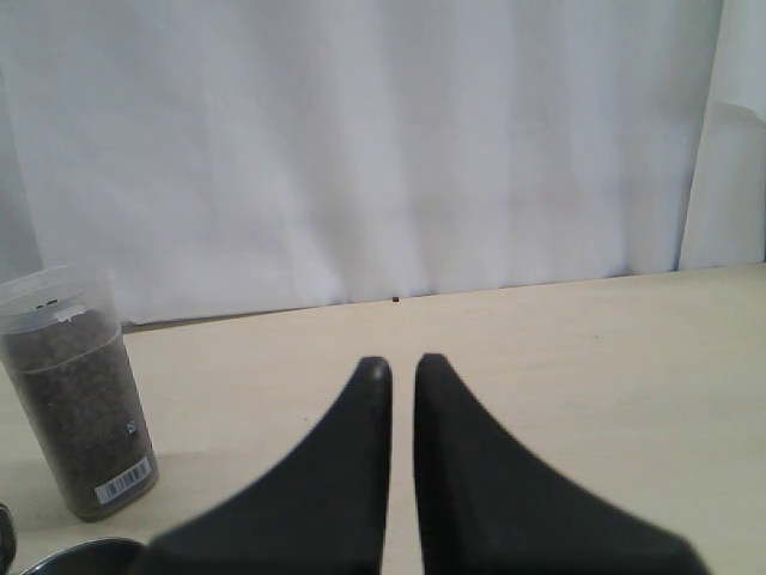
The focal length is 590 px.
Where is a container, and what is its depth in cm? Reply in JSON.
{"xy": [62, 347], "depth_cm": 38.0}
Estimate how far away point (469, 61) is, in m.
0.633
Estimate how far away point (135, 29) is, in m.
0.601
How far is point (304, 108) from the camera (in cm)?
64.1
